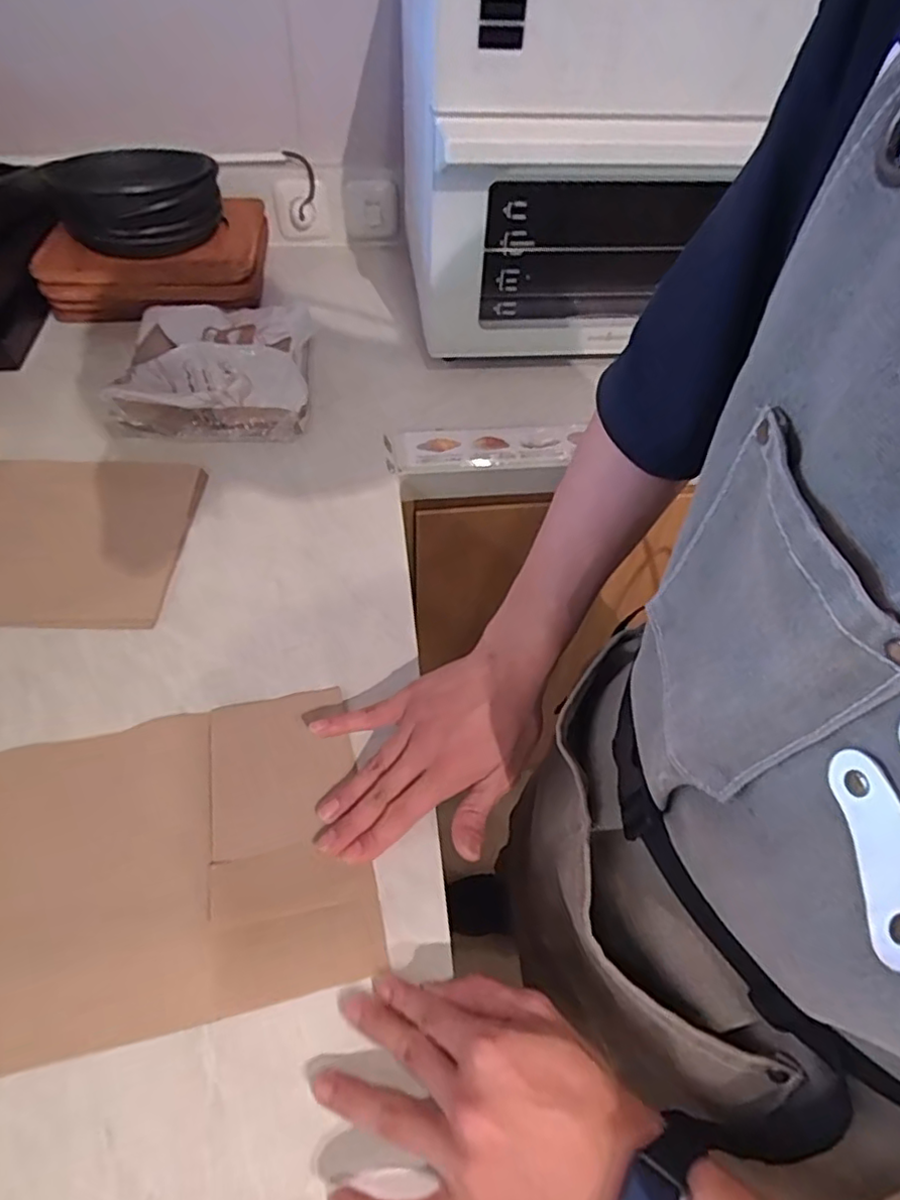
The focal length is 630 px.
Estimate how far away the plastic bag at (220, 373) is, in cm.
72.5
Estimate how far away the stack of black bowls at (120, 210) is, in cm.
81.6
